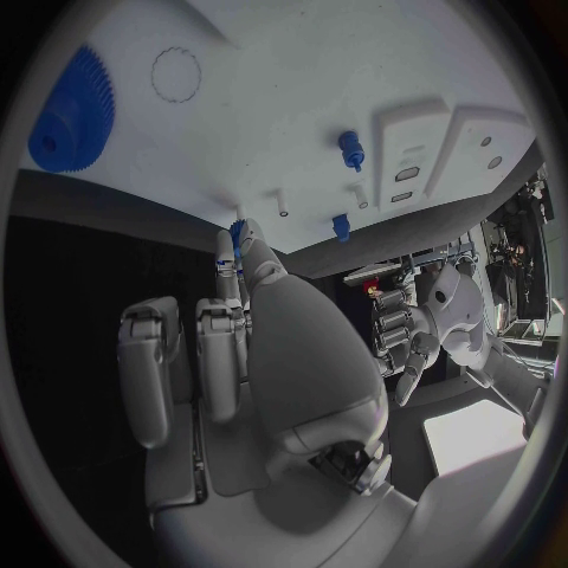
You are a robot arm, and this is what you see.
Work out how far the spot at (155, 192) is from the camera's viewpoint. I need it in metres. Its depth is about 0.094 m.
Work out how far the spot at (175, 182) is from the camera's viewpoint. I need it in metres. Its depth is about 0.094 m.
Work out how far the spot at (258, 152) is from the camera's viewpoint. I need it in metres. Its depth is about 0.090 m.
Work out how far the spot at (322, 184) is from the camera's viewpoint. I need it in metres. Its depth is about 0.127 m.
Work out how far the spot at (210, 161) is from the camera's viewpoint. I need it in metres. Its depth is about 0.087 m.
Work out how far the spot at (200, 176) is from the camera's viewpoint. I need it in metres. Its depth is about 0.097 m.
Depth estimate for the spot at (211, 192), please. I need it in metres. Looks like 0.115 m.
